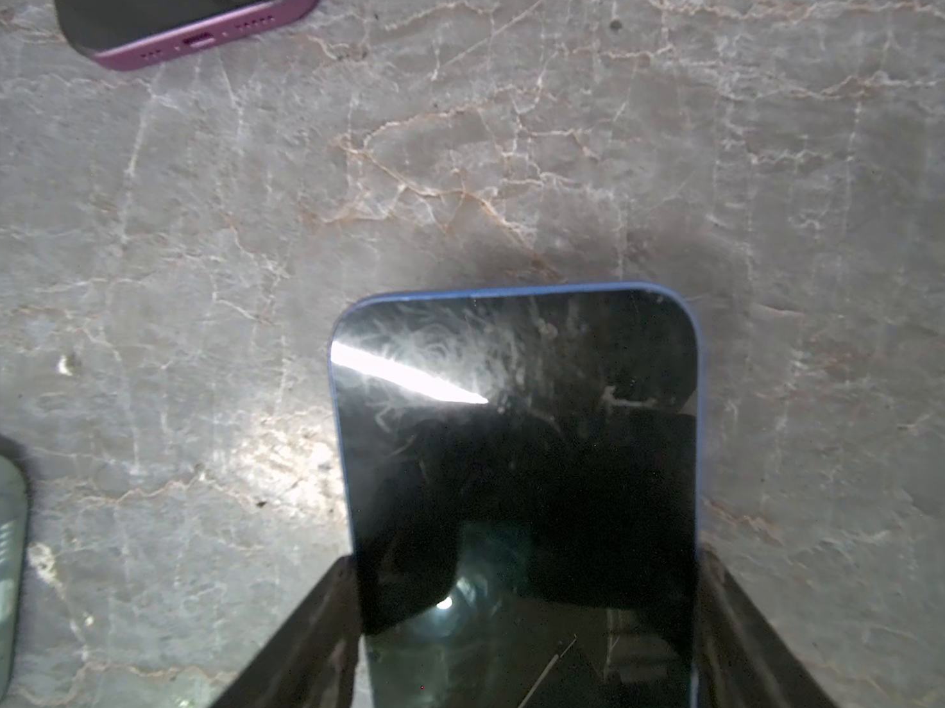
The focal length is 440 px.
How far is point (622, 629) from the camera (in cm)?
8.4
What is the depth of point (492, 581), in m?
0.084
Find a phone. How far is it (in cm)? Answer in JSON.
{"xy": [136, 15], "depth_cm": 11.2}
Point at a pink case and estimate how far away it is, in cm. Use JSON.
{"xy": [286, 7], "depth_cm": 11.1}
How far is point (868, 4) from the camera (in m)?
0.106
